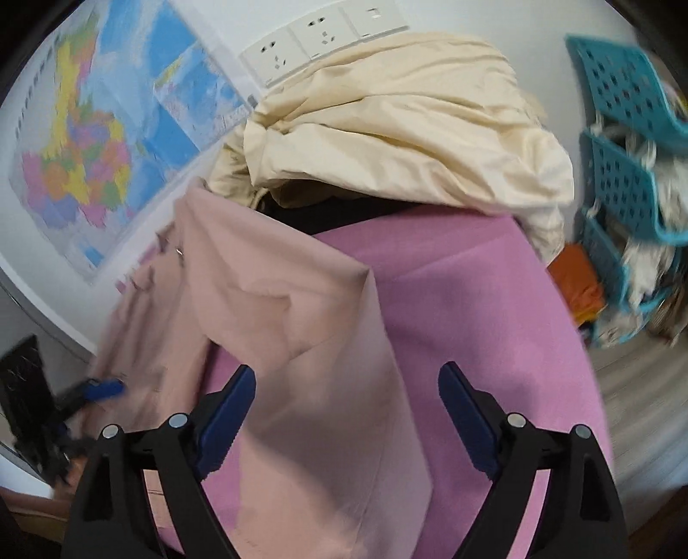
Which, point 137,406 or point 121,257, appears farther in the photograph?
point 121,257

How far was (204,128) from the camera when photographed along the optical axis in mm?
347

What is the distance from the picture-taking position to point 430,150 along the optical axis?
16.4cm

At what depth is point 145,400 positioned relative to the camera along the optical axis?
9.69 inches

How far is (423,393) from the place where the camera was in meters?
0.145

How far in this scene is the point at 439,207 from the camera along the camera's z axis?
8.76 inches

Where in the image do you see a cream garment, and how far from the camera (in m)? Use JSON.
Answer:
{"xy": [409, 128], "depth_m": 0.159}

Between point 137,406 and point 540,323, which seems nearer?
point 540,323

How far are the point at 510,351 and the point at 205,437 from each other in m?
0.158

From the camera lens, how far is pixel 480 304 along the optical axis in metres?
0.158

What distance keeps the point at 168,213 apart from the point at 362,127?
51.7 centimetres

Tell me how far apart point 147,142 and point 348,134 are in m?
0.459

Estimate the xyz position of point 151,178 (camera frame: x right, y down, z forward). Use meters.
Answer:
(-0.411, -0.246, 0.403)

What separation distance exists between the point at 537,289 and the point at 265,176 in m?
0.226

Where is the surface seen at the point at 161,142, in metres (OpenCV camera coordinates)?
(-0.353, -0.293, 0.347)

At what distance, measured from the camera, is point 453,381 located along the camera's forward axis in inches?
3.67

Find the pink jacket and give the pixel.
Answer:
(224, 275)

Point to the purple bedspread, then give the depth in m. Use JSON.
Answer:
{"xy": [494, 326], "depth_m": 0.146}

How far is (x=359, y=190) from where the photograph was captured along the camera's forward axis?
0.598 ft
